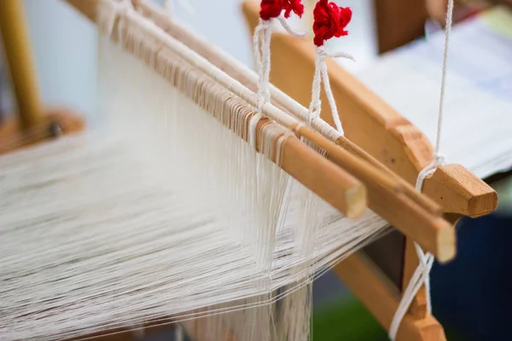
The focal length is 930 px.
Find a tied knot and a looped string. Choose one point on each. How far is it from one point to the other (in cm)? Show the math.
Tied knot: at (429, 170), depth ≈ 80.8 cm
Looped string: at (265, 55), depth ≈ 80.4 cm
Gap across the image ≈ 17.4 cm
Depth gap = 80.8 - 80.4 = 0.4 cm
Total distance = sqrt(gap across the image^2 + depth gap^2) = sqrt(17.4^2 + 0.4^2) = 17.4 cm
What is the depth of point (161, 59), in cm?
94.3
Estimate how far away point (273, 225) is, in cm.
83.6
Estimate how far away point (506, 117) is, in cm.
95.9
